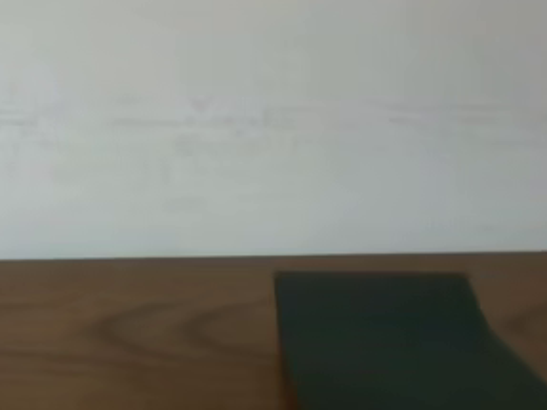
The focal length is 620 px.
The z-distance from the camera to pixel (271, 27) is 57.9 centimeters.
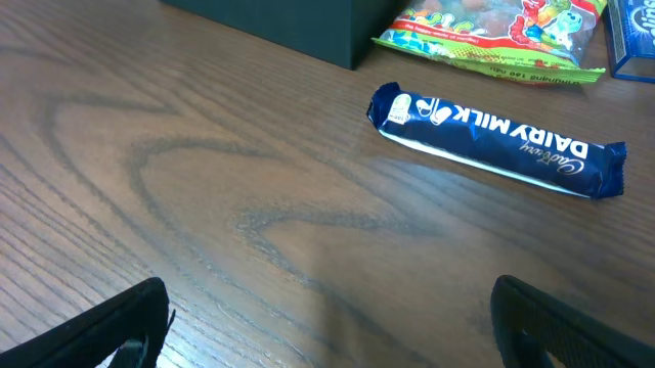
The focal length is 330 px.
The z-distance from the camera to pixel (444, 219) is 19.1 centimeters.
